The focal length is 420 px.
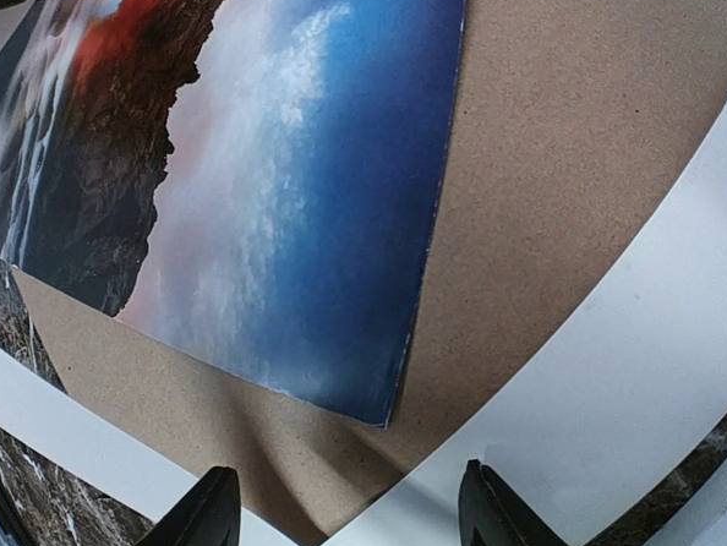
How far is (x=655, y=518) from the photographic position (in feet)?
0.257

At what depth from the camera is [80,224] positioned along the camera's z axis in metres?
0.154

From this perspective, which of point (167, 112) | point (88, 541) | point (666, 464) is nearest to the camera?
point (666, 464)

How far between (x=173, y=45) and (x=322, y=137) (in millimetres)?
84

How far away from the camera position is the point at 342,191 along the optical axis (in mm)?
109

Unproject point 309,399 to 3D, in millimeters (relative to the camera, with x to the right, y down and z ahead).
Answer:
(-15, 35, 112)

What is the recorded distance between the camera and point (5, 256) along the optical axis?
0.621ft

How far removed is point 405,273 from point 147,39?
0.480 feet

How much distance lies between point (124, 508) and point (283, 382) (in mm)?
121

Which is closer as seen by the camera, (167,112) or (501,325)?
(501,325)

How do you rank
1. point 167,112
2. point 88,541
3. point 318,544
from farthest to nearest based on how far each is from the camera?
1. point 88,541
2. point 167,112
3. point 318,544

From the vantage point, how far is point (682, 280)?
0.260 ft

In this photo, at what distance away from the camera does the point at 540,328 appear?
0.301 feet

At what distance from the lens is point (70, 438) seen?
0.163 meters

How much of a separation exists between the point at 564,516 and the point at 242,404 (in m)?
0.098

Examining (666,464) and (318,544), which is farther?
(318,544)

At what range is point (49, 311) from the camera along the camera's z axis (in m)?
0.165

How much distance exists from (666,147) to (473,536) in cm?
10.5

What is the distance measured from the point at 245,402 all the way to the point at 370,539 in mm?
56

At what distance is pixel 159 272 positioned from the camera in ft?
0.437

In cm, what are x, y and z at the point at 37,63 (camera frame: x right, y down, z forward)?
(-20.4, -13.4, 18.5)

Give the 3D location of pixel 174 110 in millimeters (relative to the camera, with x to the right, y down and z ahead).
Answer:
(-68, -59, 133)
